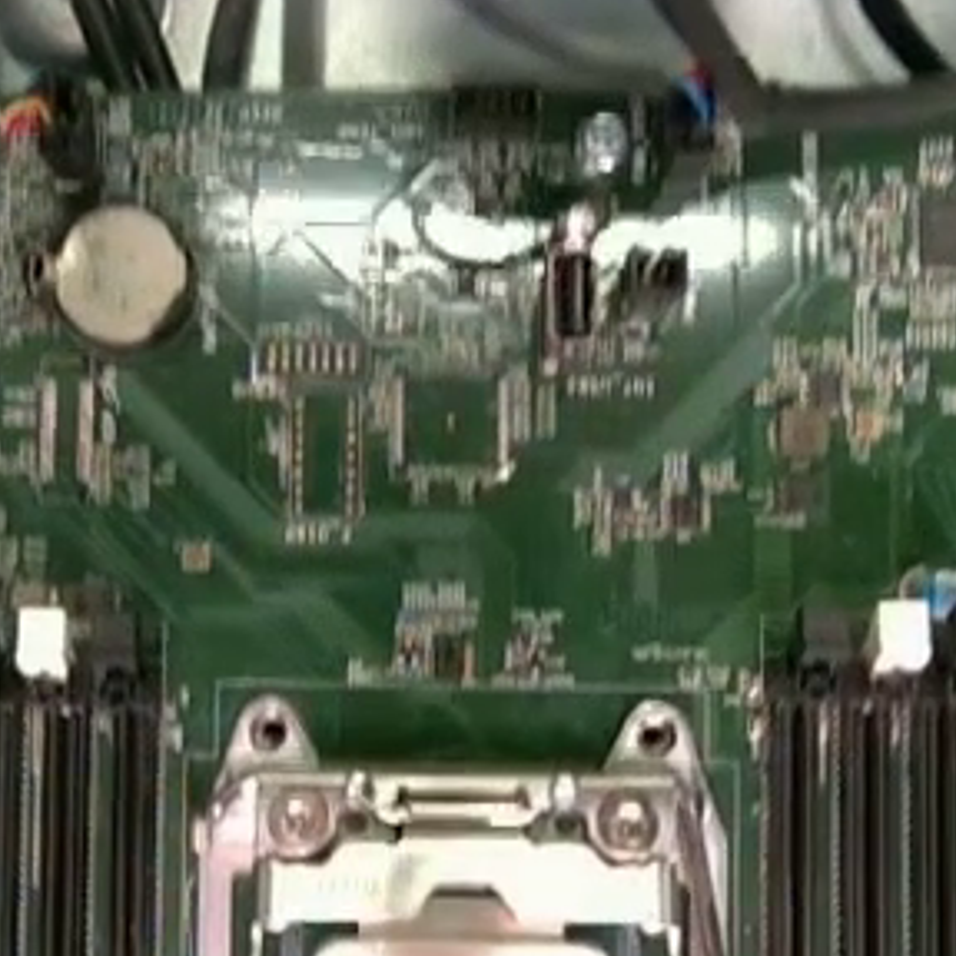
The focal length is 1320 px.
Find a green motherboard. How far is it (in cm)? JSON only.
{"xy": [456, 456], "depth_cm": 19.4}
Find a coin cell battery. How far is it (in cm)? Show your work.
Pixel: (117, 270)
Edges: (72, 323), (169, 227)
Size in pixels = sqrt((169 - 72)**2 + (323 - 227)**2) = 136 px
Actual size ~ 2.0 cm
Depth = focal length * actual size / size in pixels = 1320 * 2.0 / 136 = 19.4 cm
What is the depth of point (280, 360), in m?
0.195
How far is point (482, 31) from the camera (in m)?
0.210
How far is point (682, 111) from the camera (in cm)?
17.8
